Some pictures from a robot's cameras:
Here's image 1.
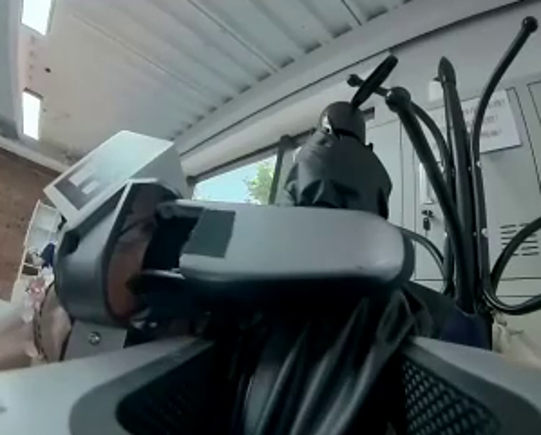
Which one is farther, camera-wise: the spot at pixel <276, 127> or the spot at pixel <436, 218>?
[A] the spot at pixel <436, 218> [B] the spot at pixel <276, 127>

B

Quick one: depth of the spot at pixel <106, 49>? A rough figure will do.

6 feet

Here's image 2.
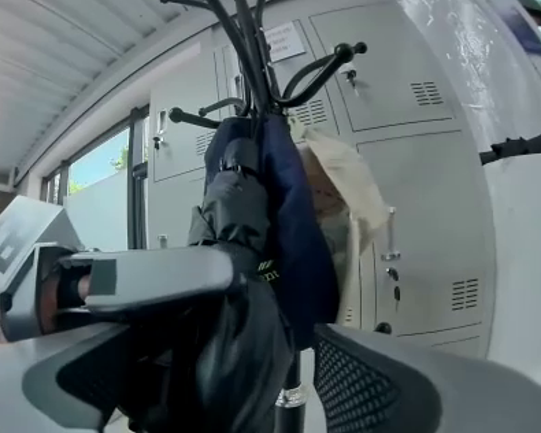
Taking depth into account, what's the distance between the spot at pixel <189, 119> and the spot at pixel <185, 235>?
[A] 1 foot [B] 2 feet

A

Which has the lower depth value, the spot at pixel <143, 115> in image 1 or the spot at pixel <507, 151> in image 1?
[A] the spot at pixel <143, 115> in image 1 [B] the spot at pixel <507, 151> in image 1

B

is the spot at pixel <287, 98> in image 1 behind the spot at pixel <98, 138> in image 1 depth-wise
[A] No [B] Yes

A

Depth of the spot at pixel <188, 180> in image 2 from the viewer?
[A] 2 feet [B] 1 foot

A

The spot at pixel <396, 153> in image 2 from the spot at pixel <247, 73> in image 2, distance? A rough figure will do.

1 foot

